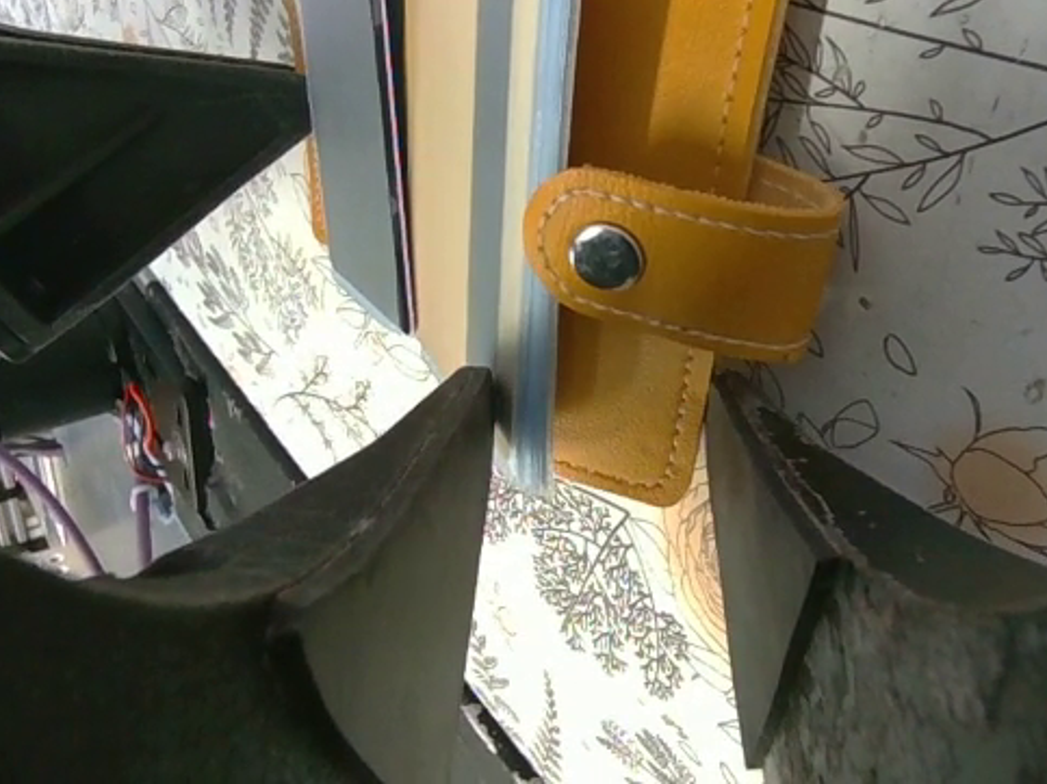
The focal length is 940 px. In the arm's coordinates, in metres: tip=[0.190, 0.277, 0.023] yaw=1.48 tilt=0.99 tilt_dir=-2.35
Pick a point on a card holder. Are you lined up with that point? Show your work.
Card holder: at (725, 219)
Going straight down, the gripper lands at: (597, 390)
Offset right in the picture ≈ 0.030 m
Offset up in the picture ≈ 0.034 m
Picture right, in the arm's axes = (cos(yaw), sin(yaw)) = (cos(1.48), sin(1.48)) = (0.091, 0.996)
Picture up, in the arm's axes = (-sin(yaw), cos(yaw)) = (-0.996, 0.091)
Move = offset right · picture right + offset up · picture up = 0.030 · (0.091, 0.996) + 0.034 · (-0.996, 0.091) = (-0.031, 0.033) m
Target = tip + move = (0.190, 0.277) + (-0.031, 0.033) = (0.159, 0.310) m
Length of the move = √((-0.031)² + 0.033²) = 0.045 m
Lined up (within 0.02 m)? 0.045 ≥ 0.02, so no
